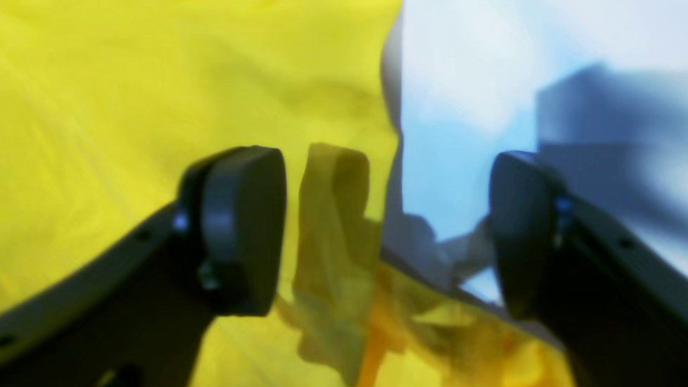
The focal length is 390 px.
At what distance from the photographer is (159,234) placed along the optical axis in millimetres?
77

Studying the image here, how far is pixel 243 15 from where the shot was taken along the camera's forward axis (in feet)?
0.540

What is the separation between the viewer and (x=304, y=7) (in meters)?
0.154

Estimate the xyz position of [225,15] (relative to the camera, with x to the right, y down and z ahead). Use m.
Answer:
(-0.048, -0.073, 0.168)

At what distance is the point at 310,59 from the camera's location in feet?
0.509

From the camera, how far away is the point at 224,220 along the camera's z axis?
0.079 metres

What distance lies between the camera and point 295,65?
0.156 m

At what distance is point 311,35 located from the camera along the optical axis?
0.155 m

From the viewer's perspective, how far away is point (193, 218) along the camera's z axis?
0.080 meters

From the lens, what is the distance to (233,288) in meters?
0.085

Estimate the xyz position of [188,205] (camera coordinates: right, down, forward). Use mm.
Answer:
(-31, 2, 81)
